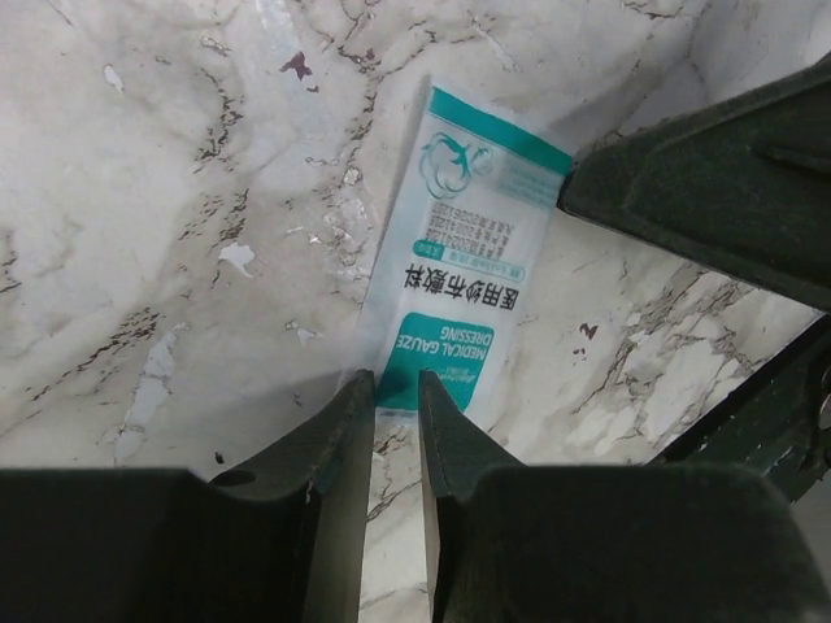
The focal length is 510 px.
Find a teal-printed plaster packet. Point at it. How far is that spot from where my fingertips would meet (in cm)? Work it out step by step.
Where the fingertips would meet: pixel (396, 382), depth ≈ 14.9 cm
Teal-printed plaster packet: pixel (483, 181), depth ≈ 15.2 cm
Forward = object depth − fingertip depth = 15.2 − 14.9 = 0.3 cm
Right of the fingertips ≈ 2.6 cm
Down from the fingertips ≈ -6.0 cm
Total distance = √(forward² + right² + down²) = √(0.3² + 2.6² + (-6.0)²) = 6.5 cm
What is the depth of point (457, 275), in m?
0.157
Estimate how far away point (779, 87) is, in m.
0.093
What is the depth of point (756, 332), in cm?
26.2
